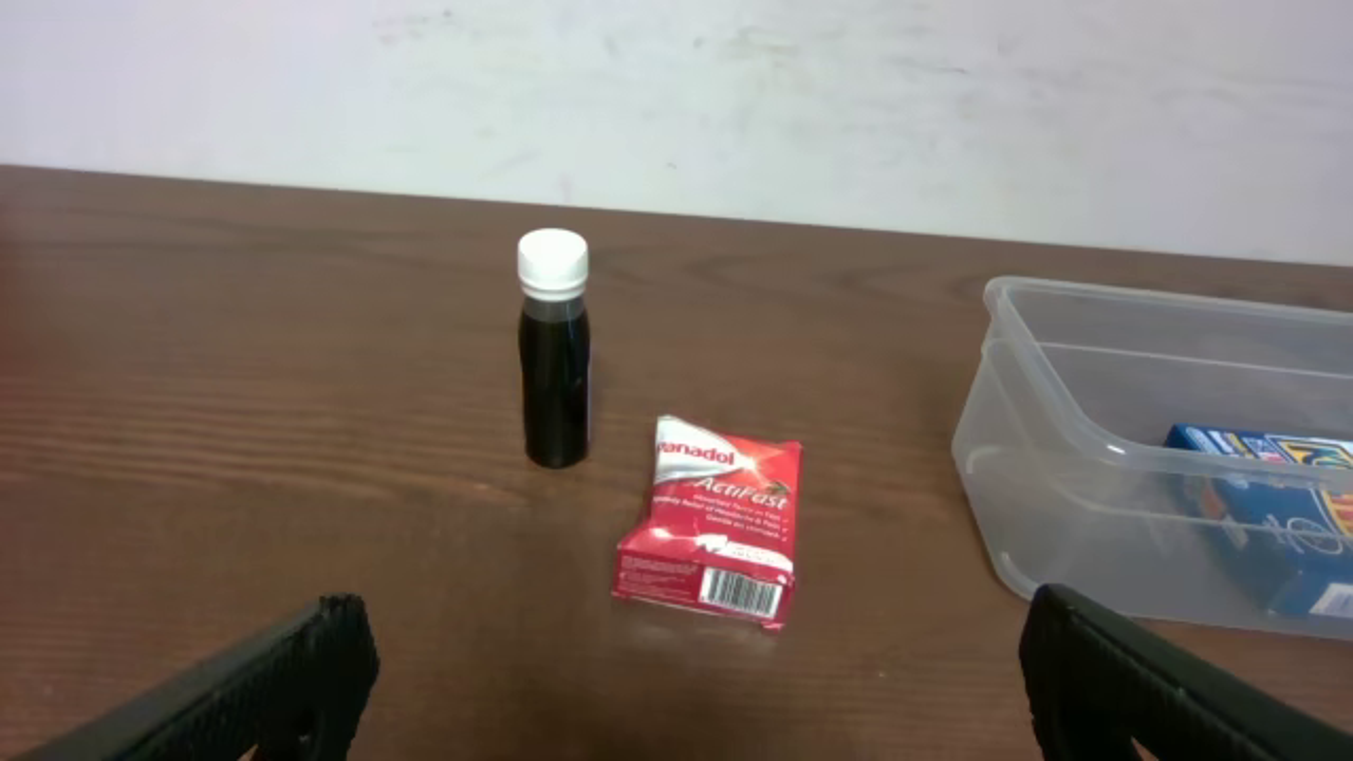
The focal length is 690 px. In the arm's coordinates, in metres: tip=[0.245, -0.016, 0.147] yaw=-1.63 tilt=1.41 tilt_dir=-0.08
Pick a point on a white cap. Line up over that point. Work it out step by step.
White cap: pixel (554, 263)
Going straight down, the gripper lands: below the picture
Offset right in the picture ~ -0.047 m
Offset up in the picture ~ 0.204 m
Picture right, in the arm's axes = (cos(yaw), sin(yaw)) = (cos(-1.63), sin(-1.63)) = (-0.059, -0.998)
Picture up, in the arm's axes = (-sin(yaw), cos(yaw)) = (0.998, -0.059)
Move = offset right * picture right + offset up * picture up = -0.047 * (-0.059, -0.998) + 0.204 * (0.998, -0.059) = (0.206, 0.035) m
Target = tip + move = (0.245, -0.016) + (0.206, 0.035) = (0.451, 0.019) m
Distance to move = sqrt(0.206**2 + 0.035**2) = 0.209 m
Lined up before moving (within 0.02 m)? 0.209 >= 0.02, so no
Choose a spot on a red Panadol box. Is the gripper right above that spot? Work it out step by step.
Red Panadol box: pixel (711, 544)
Going straight down, the gripper lands: below the picture
Offset right in the picture ~ 0.026 m
Offset up in the picture ~ 0.123 m
Picture right, in the arm's axes = (cos(yaw), sin(yaw)) = (cos(-1.63), sin(-1.63)) = (-0.059, -0.998)
Picture up, in the arm's axes = (-sin(yaw), cos(yaw)) = (0.998, -0.059)
Move = offset right * picture right + offset up * picture up = 0.026 * (-0.059, -0.998) + 0.123 * (0.998, -0.059) = (0.121, -0.033) m
Target = tip + move = (0.245, -0.016) + (0.121, -0.033) = (0.366, -0.049) m
Distance to move = sqrt(0.121**2 + (-0.033)**2) = 0.125 m
Lined up (within 0.02 m)? 0.125 >= 0.02, so no
